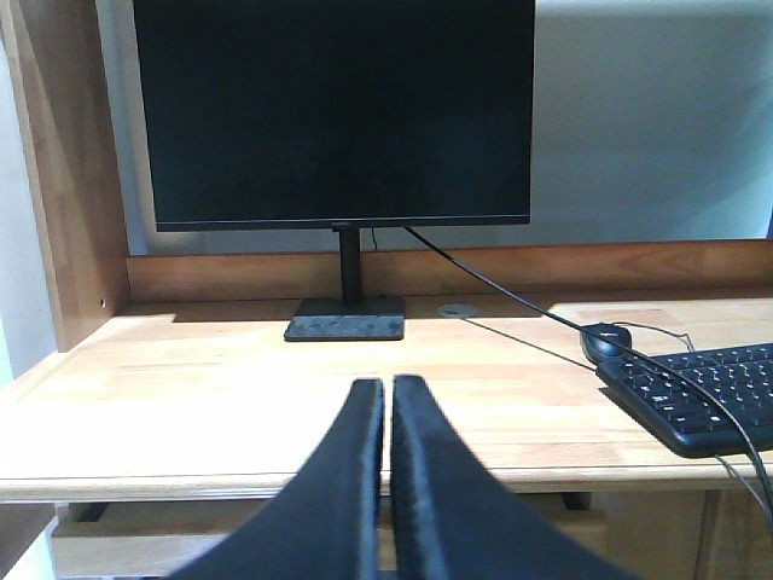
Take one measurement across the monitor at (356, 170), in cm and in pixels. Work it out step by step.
Actual size ≈ 54.6 cm
Edges: (150, 170), (529, 170)
Size in pixels = 529 - 150 = 379 px
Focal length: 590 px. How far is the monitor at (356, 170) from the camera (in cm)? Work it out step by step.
Depth = focal length · actual size / size in pixels = 590 · 54.6 / 379 = 85.0 cm
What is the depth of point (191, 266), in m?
1.015
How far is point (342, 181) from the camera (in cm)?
86.9
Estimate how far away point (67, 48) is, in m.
0.839
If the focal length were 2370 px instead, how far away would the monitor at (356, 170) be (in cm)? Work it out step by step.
Depth = focal length · actual size / size in pixels = 2370 · 54.6 / 379 = 341.4 cm
